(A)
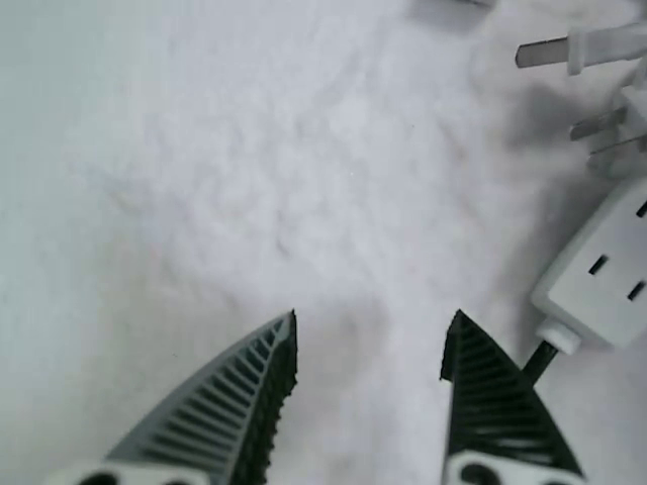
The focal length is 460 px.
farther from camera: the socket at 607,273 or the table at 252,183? table
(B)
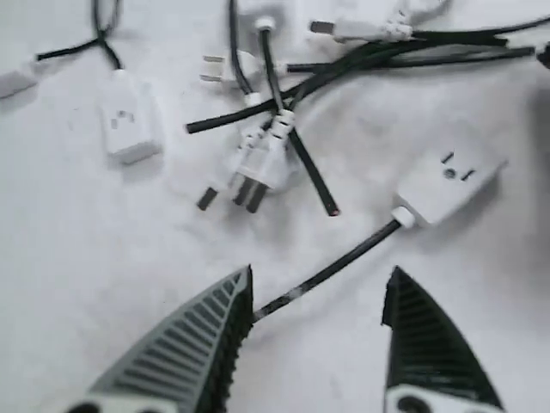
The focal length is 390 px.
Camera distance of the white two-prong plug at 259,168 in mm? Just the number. 197
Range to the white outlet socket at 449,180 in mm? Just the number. 183
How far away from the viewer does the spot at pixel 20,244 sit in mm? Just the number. 263
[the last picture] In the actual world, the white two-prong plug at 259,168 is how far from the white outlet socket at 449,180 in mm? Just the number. 90
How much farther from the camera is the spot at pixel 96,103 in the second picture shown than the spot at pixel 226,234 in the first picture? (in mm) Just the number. 73
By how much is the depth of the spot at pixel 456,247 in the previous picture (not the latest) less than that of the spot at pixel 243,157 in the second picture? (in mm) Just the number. 51
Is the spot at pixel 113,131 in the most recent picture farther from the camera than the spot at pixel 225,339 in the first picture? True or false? True
